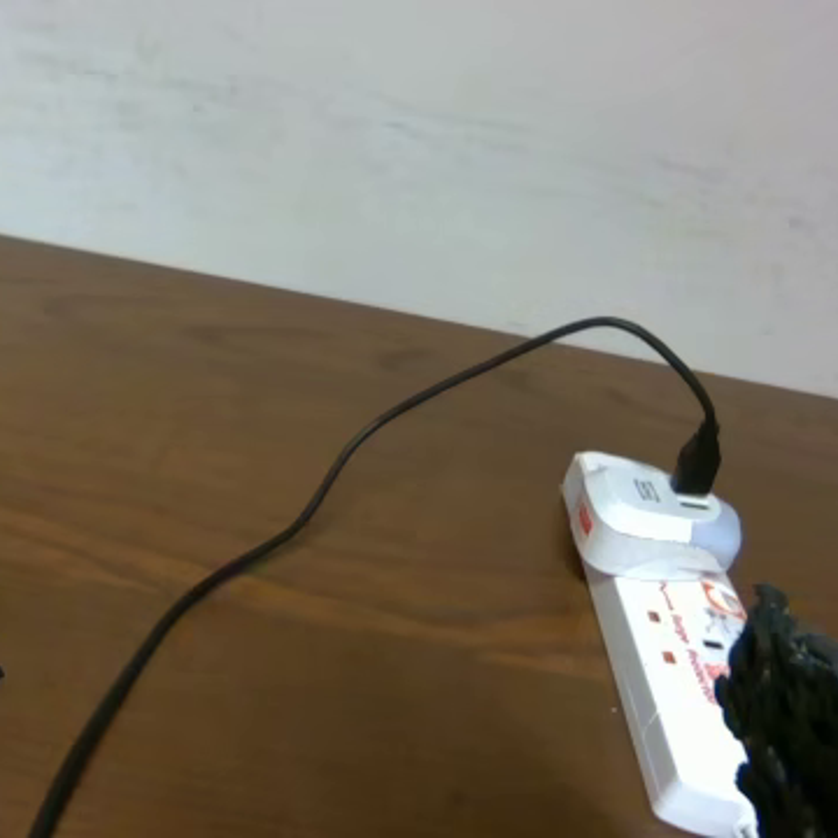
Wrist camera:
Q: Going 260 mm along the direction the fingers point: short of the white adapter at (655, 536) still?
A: Nope
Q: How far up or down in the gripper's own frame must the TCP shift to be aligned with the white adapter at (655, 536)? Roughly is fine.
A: You'd move 113 mm down.
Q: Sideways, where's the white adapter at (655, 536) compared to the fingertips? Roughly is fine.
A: That's 138 mm right.
